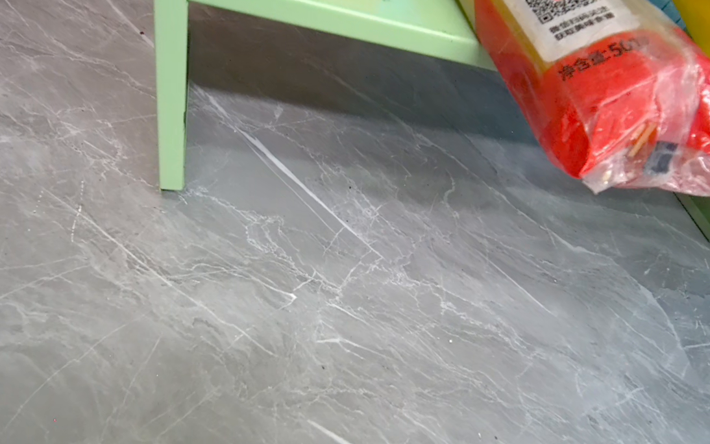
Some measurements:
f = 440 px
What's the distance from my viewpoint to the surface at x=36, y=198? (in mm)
228
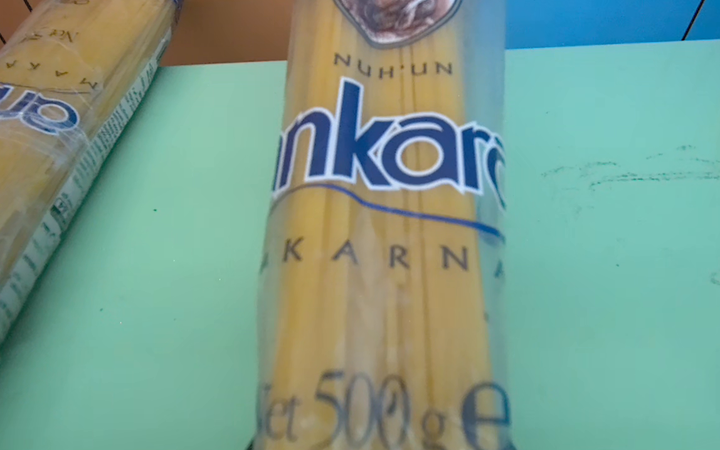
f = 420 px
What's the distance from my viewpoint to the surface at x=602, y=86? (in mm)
205
